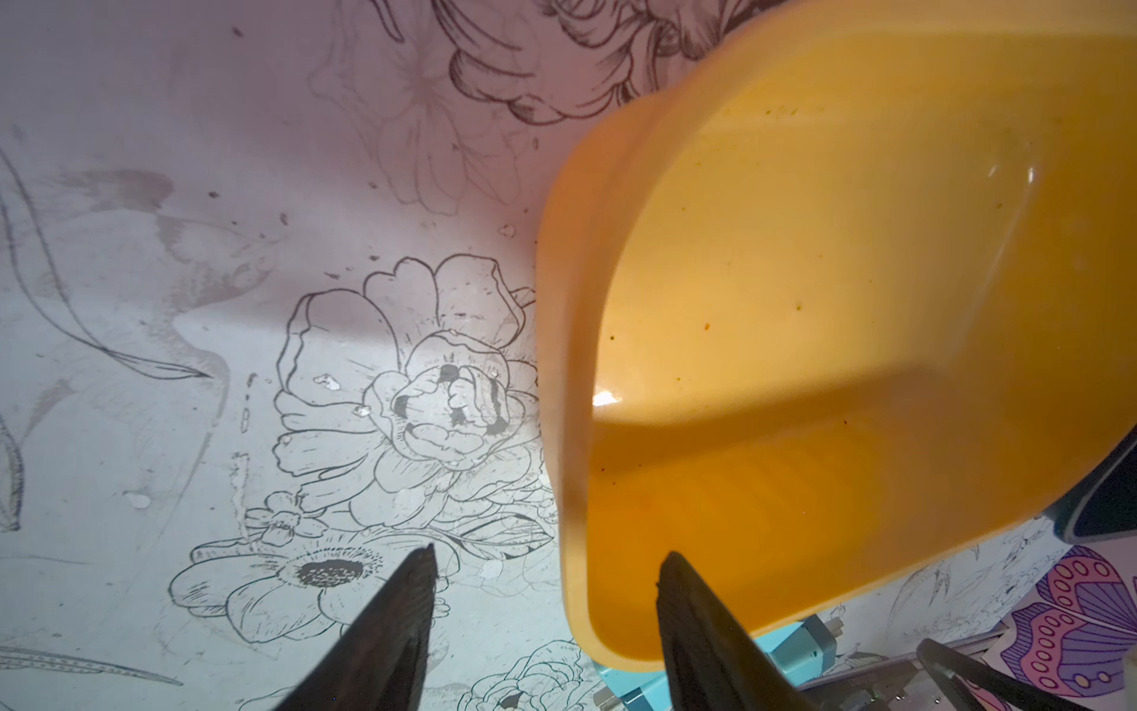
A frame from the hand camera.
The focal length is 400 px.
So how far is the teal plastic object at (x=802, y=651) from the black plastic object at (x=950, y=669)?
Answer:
85 mm
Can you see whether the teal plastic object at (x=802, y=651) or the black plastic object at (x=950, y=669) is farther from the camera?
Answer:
The teal plastic object
